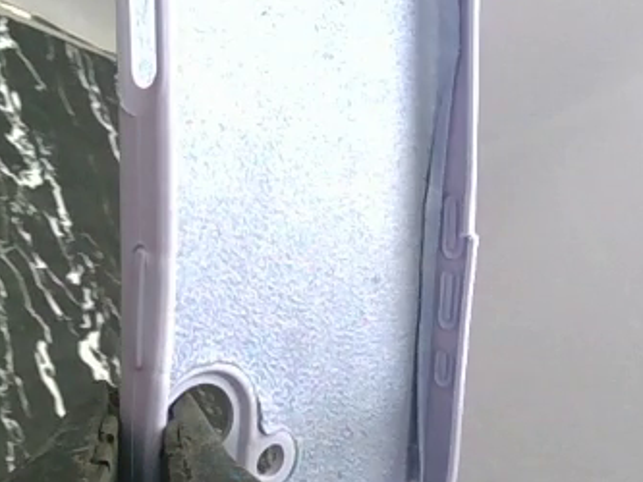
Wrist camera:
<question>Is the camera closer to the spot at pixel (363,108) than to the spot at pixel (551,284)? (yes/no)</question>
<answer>yes</answer>
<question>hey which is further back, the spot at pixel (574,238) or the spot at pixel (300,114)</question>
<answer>spot at pixel (574,238)</answer>
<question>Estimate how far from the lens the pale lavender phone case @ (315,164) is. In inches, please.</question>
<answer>6</answer>
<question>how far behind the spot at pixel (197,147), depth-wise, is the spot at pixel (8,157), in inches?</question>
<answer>17</answer>
